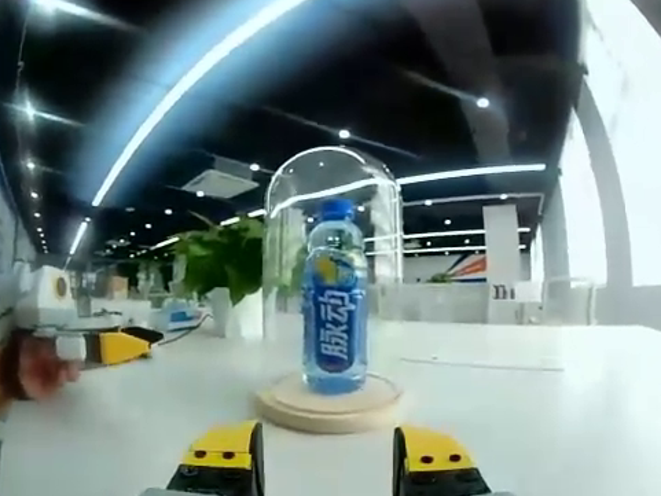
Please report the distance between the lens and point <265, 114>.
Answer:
The distance from the camera to point <265, 114> is 305 centimeters.
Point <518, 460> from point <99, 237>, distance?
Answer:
The distance of point <518, 460> from point <99, 237> is about 612 centimeters.
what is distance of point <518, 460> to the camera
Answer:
Point <518, 460> lies at roughly 13 centimeters from the camera.
